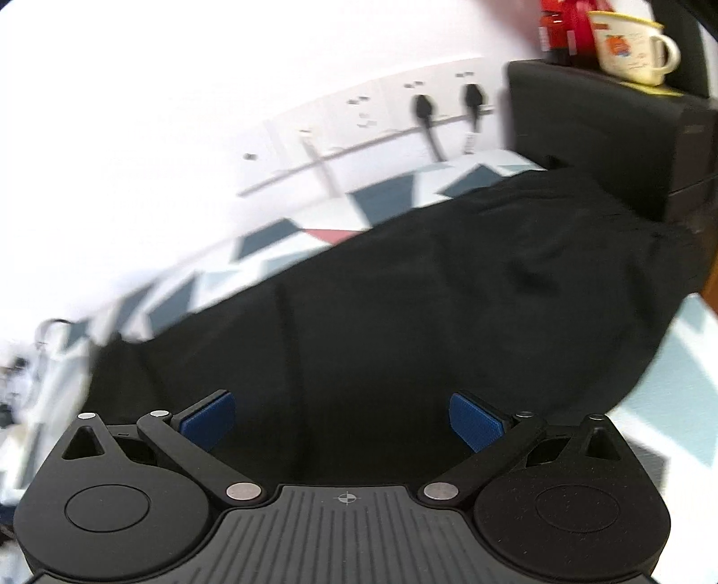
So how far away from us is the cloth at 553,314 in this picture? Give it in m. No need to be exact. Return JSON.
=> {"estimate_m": 0.20}
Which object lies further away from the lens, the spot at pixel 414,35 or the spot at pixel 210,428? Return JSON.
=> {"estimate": "spot at pixel 414,35"}
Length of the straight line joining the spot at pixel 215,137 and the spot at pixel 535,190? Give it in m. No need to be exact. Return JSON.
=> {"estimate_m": 0.44}
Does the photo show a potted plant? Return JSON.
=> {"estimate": false}
